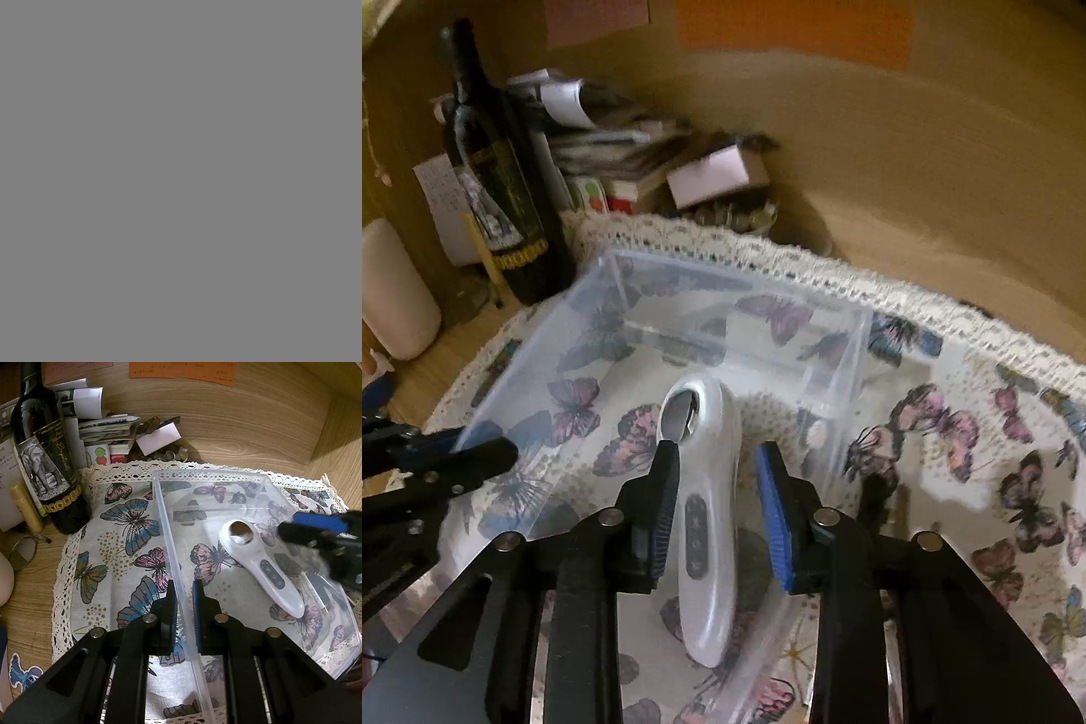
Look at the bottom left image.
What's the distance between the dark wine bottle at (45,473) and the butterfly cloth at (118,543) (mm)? approx. 132mm
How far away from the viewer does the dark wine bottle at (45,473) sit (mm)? approx. 140mm
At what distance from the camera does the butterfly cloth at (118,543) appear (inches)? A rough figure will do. approx. 8in
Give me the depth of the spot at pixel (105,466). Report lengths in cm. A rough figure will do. approx. 23cm
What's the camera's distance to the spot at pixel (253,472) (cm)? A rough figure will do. approx. 21cm
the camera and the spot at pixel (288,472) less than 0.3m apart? no
